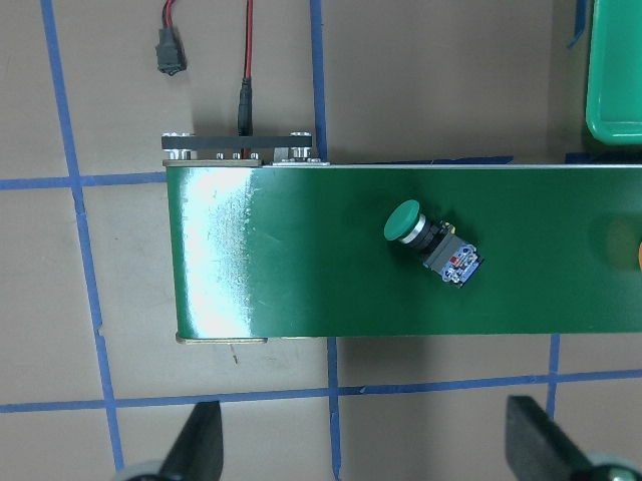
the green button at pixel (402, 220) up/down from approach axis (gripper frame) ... 5 centimeters up
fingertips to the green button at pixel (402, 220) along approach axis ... 23 centimeters
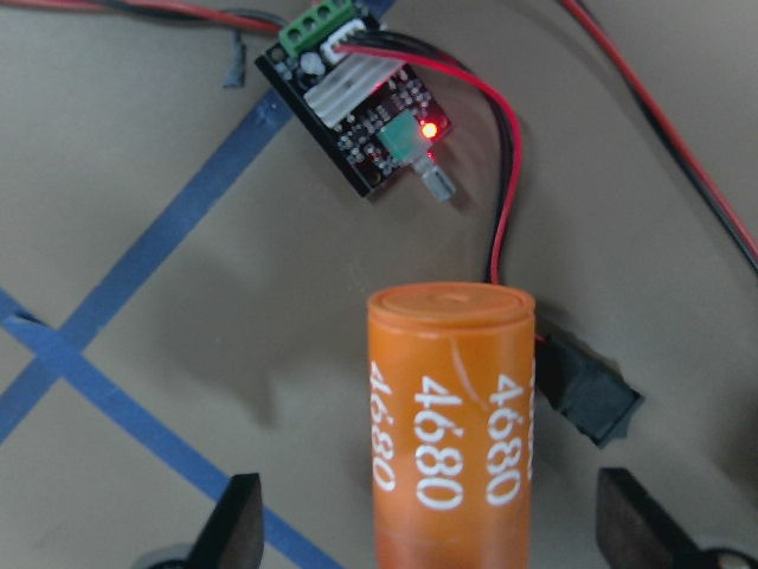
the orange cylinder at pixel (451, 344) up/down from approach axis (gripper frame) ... 5 centimeters up
